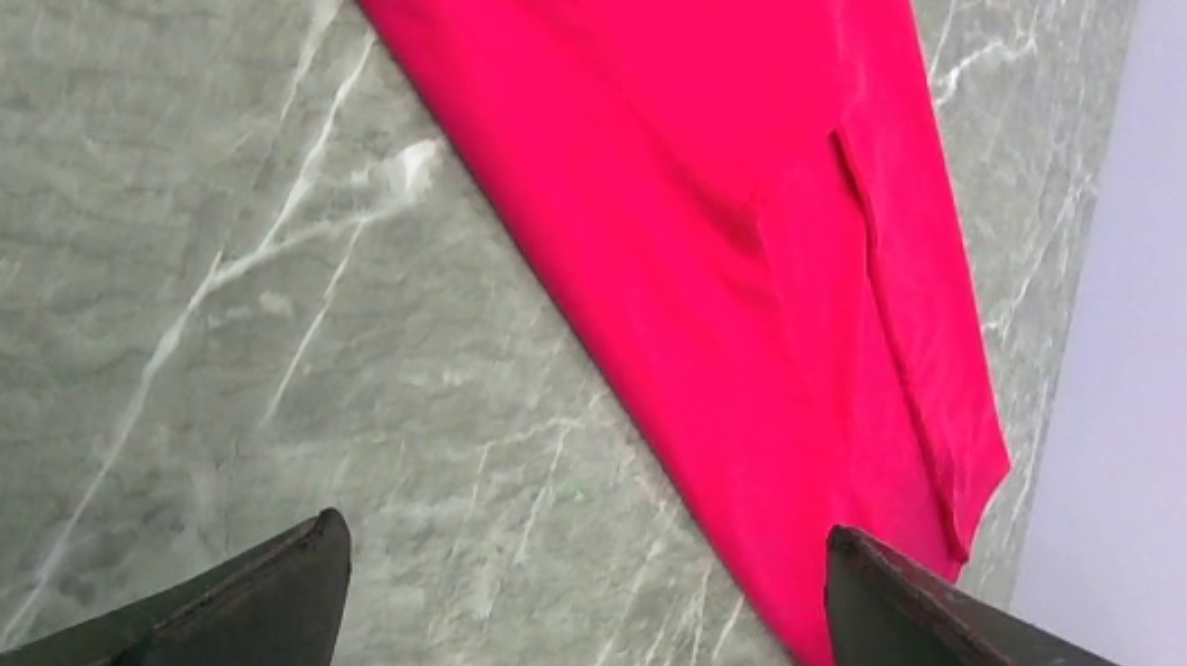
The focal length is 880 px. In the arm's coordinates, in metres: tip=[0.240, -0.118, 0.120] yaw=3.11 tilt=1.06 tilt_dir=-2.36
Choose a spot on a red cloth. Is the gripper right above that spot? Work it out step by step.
Red cloth: pixel (674, 81)
Where the gripper would land: (253, 447)
Gap right in the image ≈ 0.154 m
Gap up in the image ≈ 0.108 m
Image right, in the arm's axes = (cos(yaw), sin(yaw)) = (cos(3.11), sin(3.11)) = (-1.000, 0.032)
Image up, in the arm's axes = (-sin(yaw), cos(yaw)) = (-0.032, -1.000)
Move = gap right × image right + gap up × image up = 0.154 × (-1.000, 0.032) + 0.108 × (-0.032, -1.000) = (-0.157, -0.103) m
New position = tip + move = (0.240, -0.118) + (-0.157, -0.103) = (0.083, -0.221) m
Distance to move = √((-0.157)² + (-0.103)²) = 0.188 m
Lined up (within 0.02 m)? 0.188 ≥ 0.02, so no
